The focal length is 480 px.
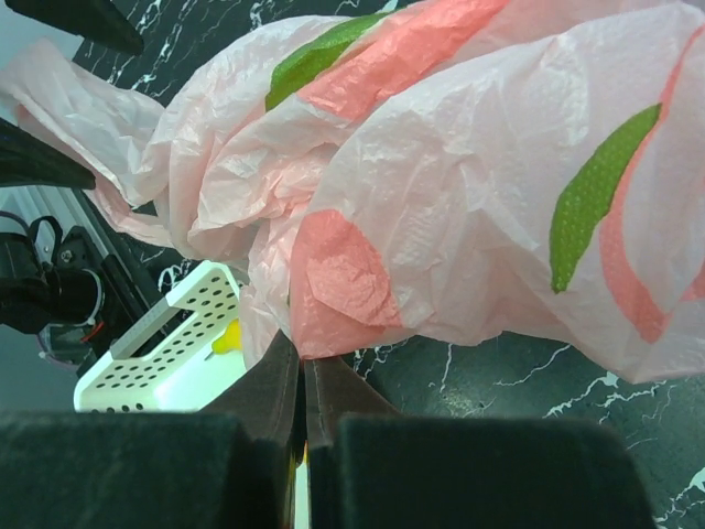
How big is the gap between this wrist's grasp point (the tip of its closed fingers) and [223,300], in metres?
0.261

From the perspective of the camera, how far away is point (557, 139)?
0.323 ft

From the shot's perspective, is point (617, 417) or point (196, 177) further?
point (617, 417)

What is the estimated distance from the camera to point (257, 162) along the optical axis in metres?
0.125

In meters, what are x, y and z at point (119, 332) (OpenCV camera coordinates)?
(-0.257, 0.074, 0.503)

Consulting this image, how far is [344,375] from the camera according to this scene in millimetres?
100

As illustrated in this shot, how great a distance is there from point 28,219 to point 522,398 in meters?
0.649

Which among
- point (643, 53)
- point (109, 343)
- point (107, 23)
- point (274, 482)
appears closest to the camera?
point (274, 482)

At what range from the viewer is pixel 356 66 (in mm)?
114

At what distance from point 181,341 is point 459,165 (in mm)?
372

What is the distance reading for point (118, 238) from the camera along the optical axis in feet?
1.735

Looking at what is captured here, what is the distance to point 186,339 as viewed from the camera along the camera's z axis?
1.372 feet

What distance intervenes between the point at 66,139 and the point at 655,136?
213mm

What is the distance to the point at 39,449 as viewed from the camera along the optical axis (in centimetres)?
3.1

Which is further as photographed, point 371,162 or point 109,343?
point 109,343

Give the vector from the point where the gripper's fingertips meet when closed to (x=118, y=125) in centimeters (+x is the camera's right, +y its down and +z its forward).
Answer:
(-8.2, -8.1, 5.4)

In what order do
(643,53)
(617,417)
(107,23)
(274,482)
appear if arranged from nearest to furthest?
(274,482), (643,53), (107,23), (617,417)

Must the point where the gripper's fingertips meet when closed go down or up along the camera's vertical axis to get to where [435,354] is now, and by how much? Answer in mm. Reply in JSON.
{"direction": "down", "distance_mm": 46}

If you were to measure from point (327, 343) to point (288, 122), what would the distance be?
0.180 ft

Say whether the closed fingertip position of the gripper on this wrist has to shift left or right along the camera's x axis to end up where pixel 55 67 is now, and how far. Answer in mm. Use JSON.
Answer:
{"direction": "left", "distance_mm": 113}

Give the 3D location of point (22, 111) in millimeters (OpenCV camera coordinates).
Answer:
(-151, -70, 204)

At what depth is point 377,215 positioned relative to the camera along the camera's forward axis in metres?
0.106

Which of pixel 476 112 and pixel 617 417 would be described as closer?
pixel 476 112

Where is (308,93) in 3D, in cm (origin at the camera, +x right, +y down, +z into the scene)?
(-1.1, -4.1, 11.5)

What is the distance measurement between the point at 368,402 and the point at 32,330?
0.491 meters

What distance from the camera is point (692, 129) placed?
0.096 meters
